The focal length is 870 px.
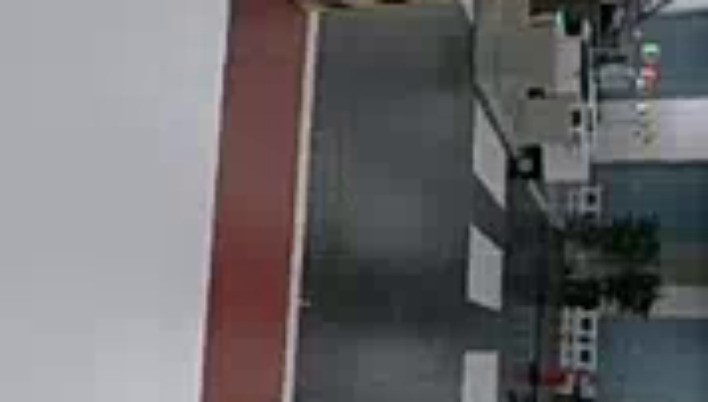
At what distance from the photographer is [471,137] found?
652.1 centimetres

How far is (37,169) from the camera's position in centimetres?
29.8

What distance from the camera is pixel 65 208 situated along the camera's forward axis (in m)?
0.315

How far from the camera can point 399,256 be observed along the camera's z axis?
4431 mm

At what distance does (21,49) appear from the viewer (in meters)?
0.287

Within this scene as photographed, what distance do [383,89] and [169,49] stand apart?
371.9 cm

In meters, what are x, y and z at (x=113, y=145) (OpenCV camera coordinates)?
(-0.099, -0.023, 0.346)

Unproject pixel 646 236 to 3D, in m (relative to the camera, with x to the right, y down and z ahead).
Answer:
(4.110, 0.527, 13.460)

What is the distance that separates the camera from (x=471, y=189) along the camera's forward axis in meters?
6.560

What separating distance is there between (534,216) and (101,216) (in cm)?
1090.7

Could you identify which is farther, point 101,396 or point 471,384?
point 471,384

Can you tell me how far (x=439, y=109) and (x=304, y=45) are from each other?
239.2cm

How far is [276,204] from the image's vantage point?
2.811 m

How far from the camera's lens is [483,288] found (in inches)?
284.40

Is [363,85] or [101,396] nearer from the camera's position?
[101,396]

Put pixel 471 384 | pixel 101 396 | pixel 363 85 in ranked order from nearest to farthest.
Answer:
pixel 101 396, pixel 363 85, pixel 471 384

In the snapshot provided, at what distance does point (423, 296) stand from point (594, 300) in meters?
9.280

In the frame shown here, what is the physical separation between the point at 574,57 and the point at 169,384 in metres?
8.167

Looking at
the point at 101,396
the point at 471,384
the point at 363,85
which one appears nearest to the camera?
the point at 101,396

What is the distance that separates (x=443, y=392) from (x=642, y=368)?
885.6cm

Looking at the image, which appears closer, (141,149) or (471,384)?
(141,149)

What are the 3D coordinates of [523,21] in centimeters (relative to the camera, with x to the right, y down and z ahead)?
(130.9, -143.9, 735.4)

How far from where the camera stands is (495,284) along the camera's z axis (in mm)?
7824
